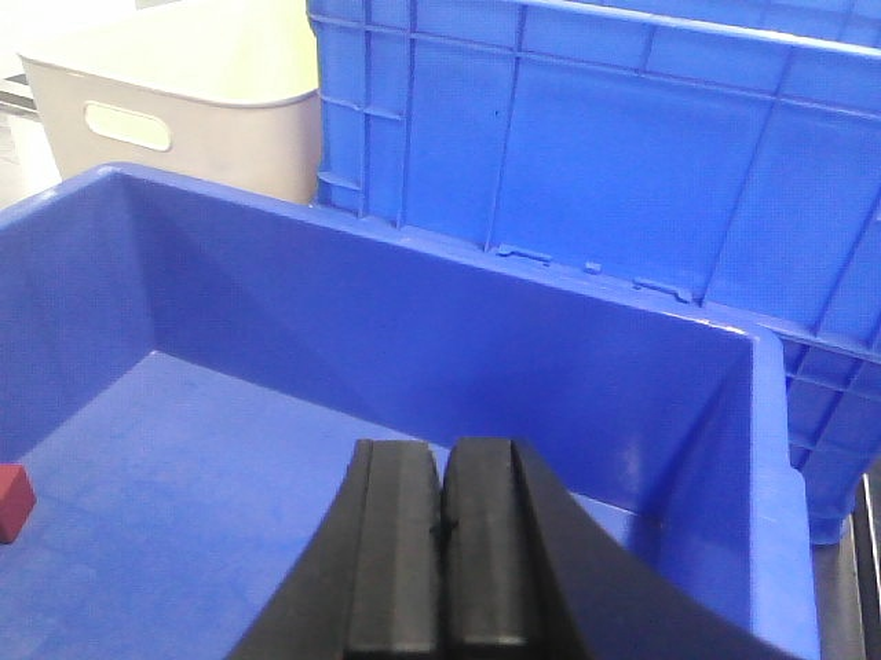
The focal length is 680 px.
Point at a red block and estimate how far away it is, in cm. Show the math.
Location: (17, 494)
Endpoints: (17, 465), (17, 535)
Size in pixels = 535 - 465 = 70 px
Actual size: about 4.5 cm
Depth = focal length * actual size / size in pixels = 680 * 4.5 / 70 = 43.7 cm
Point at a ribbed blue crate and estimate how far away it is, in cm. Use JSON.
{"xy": [695, 161], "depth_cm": 38.0}
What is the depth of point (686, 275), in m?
0.416
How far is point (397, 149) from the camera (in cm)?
44.6
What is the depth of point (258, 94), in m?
0.816
